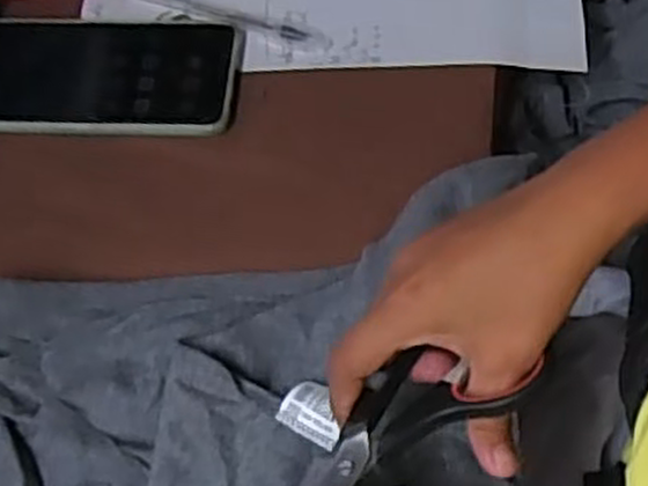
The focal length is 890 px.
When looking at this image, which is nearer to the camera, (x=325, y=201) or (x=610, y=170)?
(x=610, y=170)

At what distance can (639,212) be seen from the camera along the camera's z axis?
0.342 m

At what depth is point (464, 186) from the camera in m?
0.475

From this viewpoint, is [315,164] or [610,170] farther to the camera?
[315,164]

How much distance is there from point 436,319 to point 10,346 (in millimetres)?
255

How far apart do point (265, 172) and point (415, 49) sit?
4.78 inches

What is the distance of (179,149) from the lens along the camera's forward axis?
0.539 m

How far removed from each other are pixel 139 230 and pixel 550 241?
262 mm

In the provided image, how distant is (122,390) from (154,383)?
17mm

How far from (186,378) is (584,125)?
322 millimetres

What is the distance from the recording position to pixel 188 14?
22.84 inches

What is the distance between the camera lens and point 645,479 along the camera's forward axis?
31.5 cm

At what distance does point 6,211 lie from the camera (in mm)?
548

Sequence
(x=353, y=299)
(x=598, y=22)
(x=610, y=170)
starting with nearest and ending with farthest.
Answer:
1. (x=610, y=170)
2. (x=353, y=299)
3. (x=598, y=22)

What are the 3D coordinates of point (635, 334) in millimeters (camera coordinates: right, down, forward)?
(131, 39, 364)

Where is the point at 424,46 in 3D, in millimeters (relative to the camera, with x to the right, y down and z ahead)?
(62, -120, 547)

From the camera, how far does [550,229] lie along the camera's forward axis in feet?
1.142

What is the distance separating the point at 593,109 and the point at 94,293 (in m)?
0.341

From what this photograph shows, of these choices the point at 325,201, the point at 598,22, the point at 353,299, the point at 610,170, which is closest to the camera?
the point at 610,170

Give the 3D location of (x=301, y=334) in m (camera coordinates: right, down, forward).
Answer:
(-0.012, 0.049, 0.475)

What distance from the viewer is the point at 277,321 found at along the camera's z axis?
475 millimetres

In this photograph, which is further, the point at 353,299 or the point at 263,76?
the point at 263,76

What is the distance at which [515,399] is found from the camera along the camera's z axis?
1.198 feet
